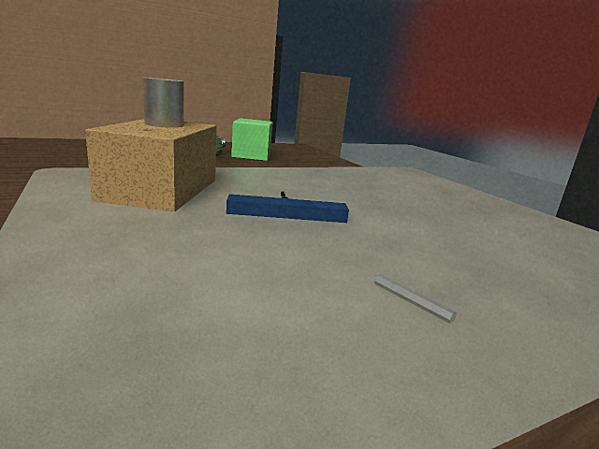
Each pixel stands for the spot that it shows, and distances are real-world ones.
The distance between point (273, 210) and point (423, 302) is 141mm.
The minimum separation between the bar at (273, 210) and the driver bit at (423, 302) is 93mm.
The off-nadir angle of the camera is 70°.
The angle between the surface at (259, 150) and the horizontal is 90°.
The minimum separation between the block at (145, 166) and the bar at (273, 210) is 34mm.
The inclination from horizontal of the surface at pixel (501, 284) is 0°.
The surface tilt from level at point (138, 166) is 90°.
